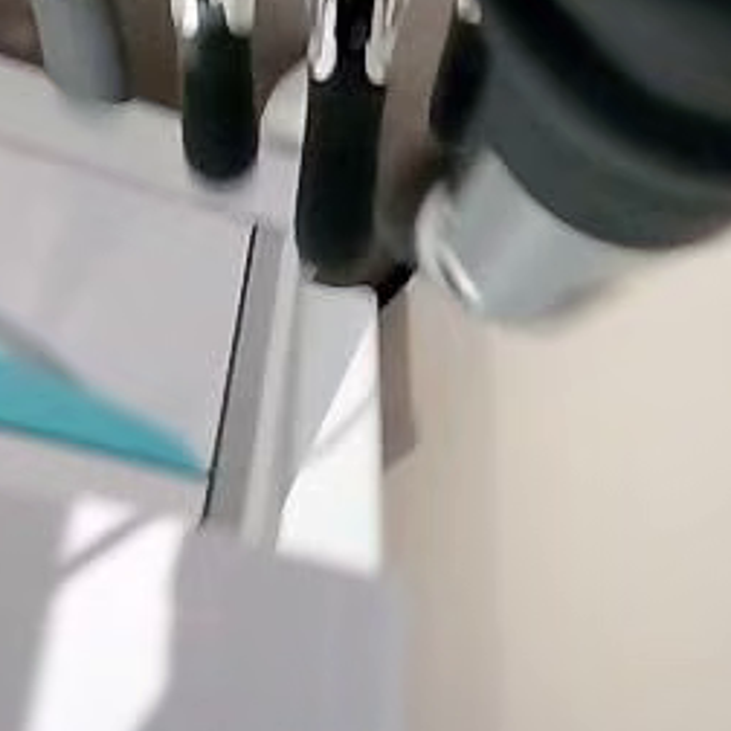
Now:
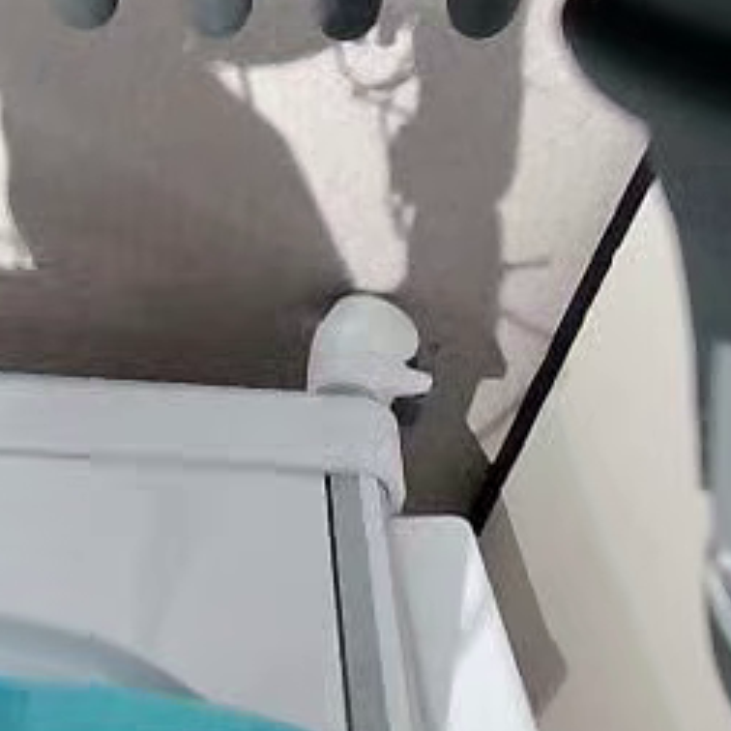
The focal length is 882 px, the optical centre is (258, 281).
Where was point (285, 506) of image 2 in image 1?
[204, 243]
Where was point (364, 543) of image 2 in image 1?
[272, 299]
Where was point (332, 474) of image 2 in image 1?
[258, 228]
